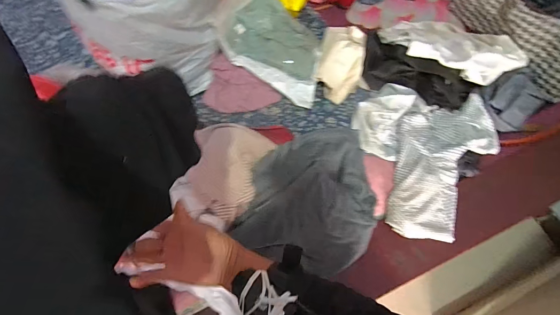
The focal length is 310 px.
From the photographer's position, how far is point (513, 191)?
2.093 feet

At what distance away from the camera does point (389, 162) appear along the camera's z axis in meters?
0.676

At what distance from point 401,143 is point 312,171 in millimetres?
238

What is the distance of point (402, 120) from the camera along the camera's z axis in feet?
2.351

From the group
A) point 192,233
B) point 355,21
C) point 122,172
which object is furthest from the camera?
point 355,21

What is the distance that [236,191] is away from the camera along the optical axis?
1.884ft

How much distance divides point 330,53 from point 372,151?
26.9cm

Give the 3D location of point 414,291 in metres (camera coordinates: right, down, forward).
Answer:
(0.548, 0.546, 1.265)

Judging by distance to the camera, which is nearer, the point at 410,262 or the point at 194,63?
the point at 410,262

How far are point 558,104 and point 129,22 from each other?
98.0 cm

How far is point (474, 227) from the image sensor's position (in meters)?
0.622

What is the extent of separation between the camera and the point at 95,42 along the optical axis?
1.874 feet

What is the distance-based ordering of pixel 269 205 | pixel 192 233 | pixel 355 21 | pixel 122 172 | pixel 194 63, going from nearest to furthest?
pixel 122 172 → pixel 192 233 → pixel 269 205 → pixel 194 63 → pixel 355 21

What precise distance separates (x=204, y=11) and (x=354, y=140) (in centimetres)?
40.1

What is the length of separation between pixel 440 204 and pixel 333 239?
24.4cm

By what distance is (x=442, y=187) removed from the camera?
0.657m

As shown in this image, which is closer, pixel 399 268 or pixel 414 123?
pixel 399 268

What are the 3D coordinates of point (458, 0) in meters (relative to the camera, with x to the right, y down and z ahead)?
(0.524, -0.461, 0.909)

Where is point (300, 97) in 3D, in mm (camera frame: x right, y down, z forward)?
(47, -137, 708)

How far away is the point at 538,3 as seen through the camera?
78.8 cm

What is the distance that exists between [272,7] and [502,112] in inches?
24.28

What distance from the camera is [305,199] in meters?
0.598

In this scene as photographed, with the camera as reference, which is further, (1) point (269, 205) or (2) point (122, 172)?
(1) point (269, 205)
